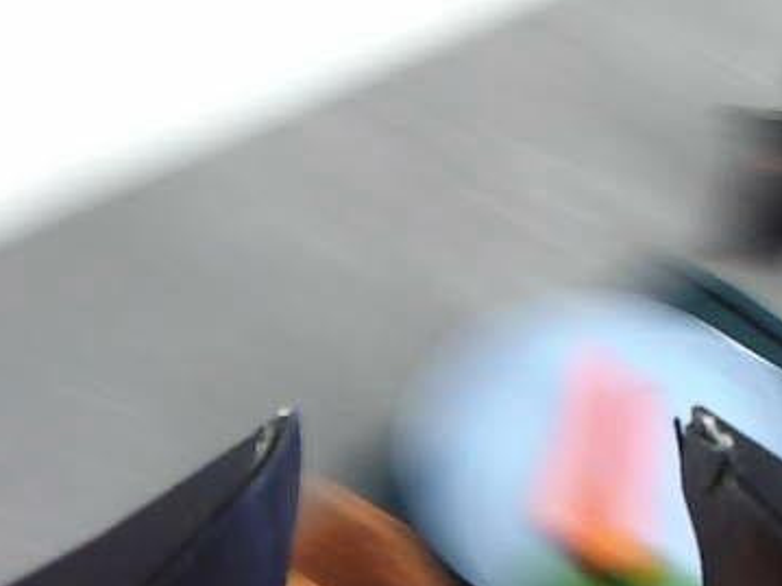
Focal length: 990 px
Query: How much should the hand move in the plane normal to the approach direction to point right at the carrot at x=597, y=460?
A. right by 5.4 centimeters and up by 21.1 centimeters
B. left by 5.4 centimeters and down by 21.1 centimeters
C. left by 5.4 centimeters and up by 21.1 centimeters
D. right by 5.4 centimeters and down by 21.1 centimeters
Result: D.
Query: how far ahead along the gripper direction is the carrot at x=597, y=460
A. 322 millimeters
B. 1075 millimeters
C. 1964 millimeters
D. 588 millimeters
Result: A.
